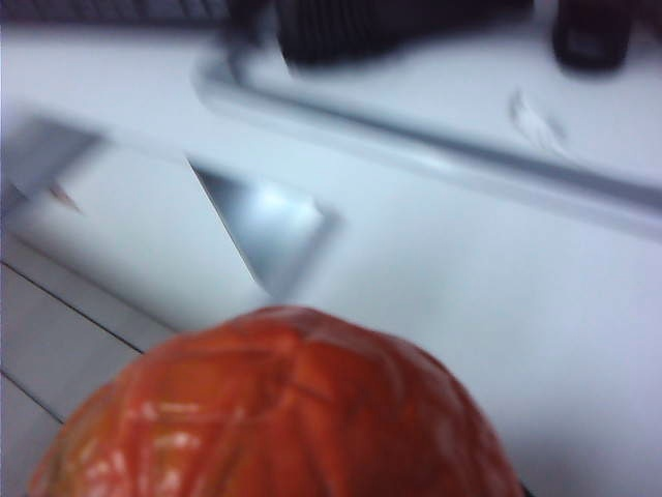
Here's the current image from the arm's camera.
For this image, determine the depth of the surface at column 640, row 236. 18.3 cm, roughly.
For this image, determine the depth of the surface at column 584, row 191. 19.4 cm, roughly.
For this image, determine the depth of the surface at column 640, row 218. 18.4 cm, roughly.
